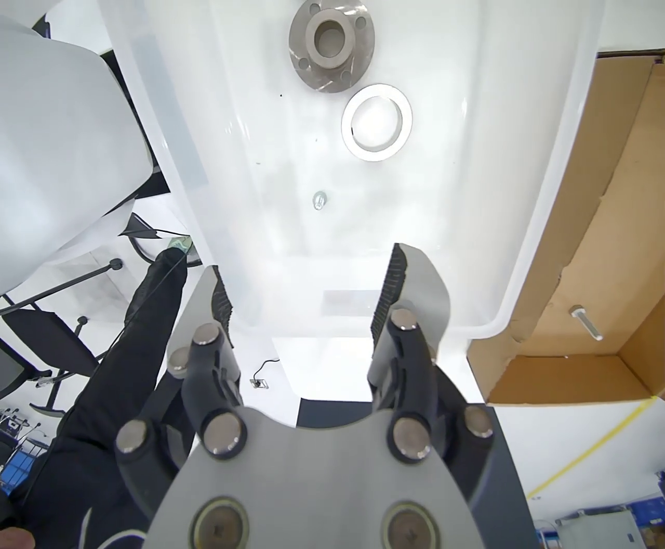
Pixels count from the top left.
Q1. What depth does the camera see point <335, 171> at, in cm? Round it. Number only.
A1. 21

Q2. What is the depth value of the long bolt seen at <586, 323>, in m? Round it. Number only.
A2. 0.25

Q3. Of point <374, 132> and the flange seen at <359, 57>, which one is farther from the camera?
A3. point <374, 132>

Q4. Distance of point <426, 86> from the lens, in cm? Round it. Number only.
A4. 17

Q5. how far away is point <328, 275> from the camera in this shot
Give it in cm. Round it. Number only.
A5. 28

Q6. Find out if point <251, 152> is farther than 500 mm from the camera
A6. no

